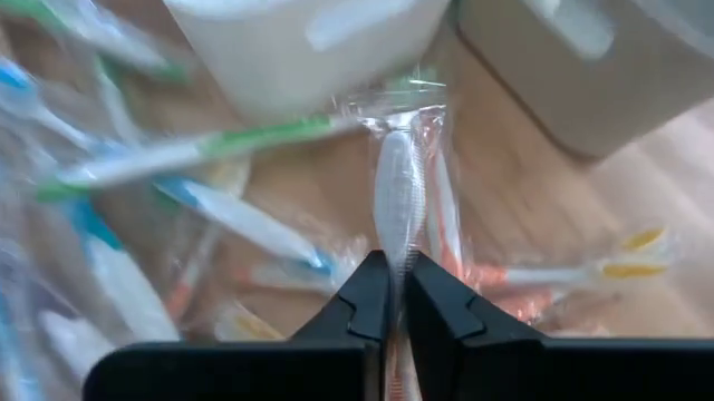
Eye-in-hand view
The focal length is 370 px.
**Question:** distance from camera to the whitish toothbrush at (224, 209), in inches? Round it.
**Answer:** 6 inches

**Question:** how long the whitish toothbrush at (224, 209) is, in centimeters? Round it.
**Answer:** 8 centimeters

